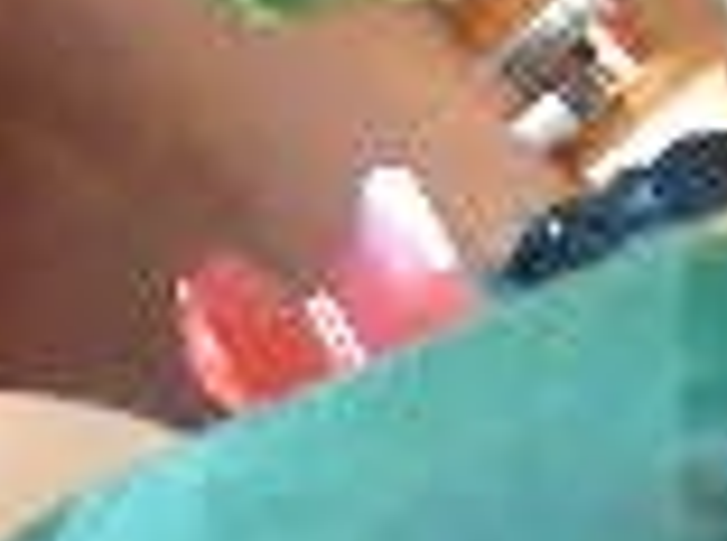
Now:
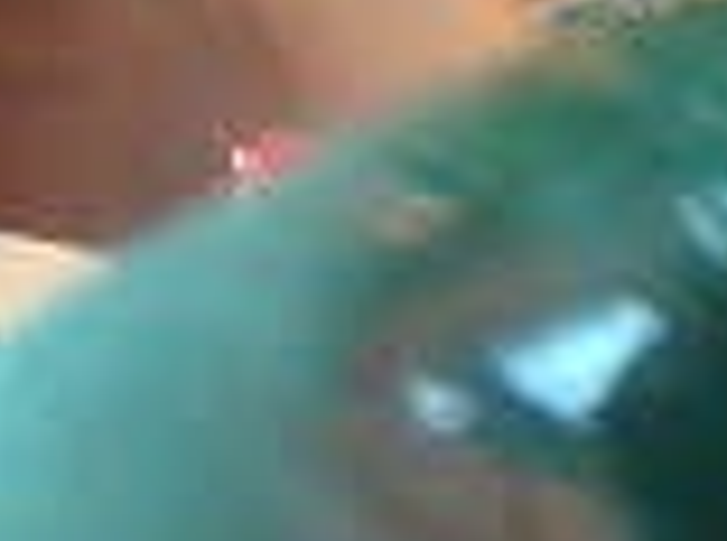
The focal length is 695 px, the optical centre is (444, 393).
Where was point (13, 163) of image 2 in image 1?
[6, 336]
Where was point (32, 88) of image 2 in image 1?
[9, 269]
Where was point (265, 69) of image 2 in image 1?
[218, 199]
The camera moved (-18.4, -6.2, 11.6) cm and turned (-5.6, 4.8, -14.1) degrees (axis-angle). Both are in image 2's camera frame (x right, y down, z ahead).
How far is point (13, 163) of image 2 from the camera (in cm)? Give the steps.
Same point in image 1: (6, 336)
Lens distortion: too large to triangulate
Depth by eye ≈ 114.1 cm
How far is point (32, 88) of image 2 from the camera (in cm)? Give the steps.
Same point in image 1: (9, 269)
Lens distortion: too large to triangulate
Depth by eye ≈ 121.4 cm
